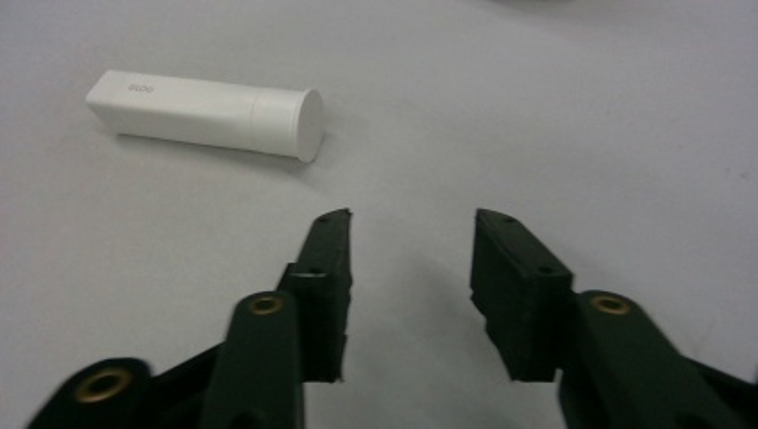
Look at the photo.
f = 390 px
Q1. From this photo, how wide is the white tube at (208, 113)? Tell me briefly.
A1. About 2.4 cm, judging by the image.

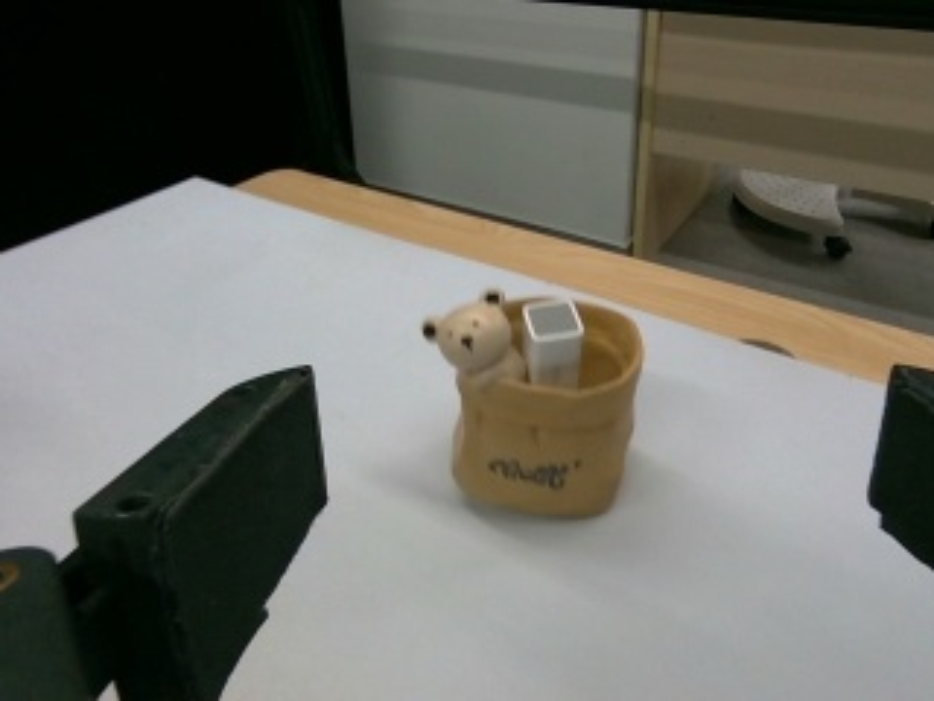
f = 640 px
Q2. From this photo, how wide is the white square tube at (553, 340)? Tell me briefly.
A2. About 2.2 cm, judging by the image.

